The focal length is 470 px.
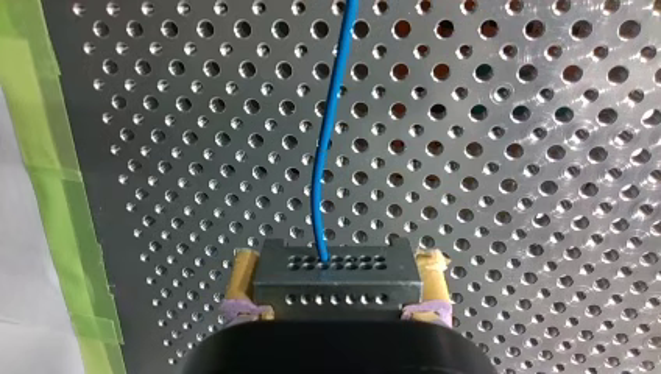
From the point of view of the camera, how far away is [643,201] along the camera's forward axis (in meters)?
0.241

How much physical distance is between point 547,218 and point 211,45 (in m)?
0.202

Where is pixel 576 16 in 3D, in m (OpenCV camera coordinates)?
(0.107, -0.080, 0.206)

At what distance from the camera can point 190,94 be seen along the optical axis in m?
0.257

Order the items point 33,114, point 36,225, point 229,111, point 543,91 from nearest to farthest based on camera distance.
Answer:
point 543,91
point 229,111
point 33,114
point 36,225

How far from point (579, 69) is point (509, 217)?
0.275 ft

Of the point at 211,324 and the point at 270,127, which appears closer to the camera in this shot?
the point at 270,127

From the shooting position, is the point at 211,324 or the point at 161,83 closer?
the point at 161,83

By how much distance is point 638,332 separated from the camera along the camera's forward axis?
278 mm

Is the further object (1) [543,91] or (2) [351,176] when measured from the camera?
(2) [351,176]

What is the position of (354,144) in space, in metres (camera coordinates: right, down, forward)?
(0.012, -0.031, 0.256)

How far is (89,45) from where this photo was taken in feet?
0.844

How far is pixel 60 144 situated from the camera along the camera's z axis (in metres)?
0.289

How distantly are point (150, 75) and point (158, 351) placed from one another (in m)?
0.220

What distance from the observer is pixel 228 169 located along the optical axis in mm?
281

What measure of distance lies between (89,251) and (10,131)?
0.092 m

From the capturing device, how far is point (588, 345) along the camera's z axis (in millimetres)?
290

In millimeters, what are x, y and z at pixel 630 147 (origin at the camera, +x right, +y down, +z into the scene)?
(145, -26, 229)

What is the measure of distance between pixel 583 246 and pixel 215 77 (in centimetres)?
22.0

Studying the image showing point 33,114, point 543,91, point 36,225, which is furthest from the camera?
point 36,225

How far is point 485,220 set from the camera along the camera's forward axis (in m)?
0.262

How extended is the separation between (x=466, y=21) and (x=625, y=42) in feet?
0.229

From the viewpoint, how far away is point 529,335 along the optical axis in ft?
0.966
